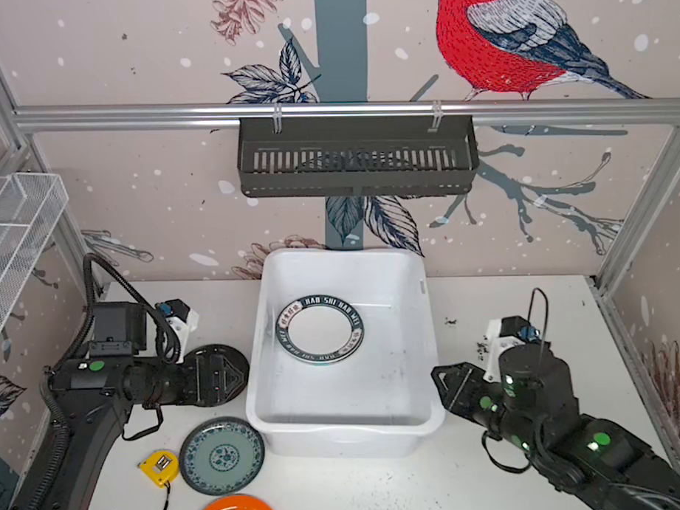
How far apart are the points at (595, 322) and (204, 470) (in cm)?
87.7
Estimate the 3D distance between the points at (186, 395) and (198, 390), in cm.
2.2
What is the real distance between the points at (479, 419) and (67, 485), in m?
0.473
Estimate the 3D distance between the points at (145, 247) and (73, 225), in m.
0.152
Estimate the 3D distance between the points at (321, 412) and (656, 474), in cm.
59.9
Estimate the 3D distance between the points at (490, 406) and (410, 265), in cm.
48.9
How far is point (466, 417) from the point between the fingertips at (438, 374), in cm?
10.4
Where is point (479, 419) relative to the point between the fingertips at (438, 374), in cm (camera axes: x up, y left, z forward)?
-5.0, -3.1, -9.3
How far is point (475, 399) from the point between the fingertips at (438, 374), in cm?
11.1
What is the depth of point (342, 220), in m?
1.157
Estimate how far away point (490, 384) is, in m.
0.673
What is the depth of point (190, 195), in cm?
109.5
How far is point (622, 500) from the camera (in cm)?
50.5
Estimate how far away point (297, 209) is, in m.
1.135
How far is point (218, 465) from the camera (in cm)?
95.2
